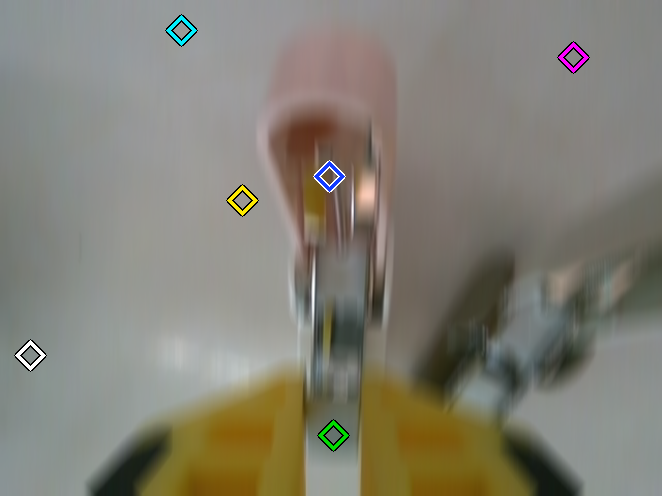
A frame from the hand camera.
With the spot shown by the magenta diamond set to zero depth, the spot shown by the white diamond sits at 3.0 cm.
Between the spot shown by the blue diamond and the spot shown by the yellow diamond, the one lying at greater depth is the spot shown by the yellow diamond.
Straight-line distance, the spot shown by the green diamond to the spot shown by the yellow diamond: 7.5 cm.
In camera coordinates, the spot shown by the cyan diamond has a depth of 12.6 cm.
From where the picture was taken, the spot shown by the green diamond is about 9.2 cm away.
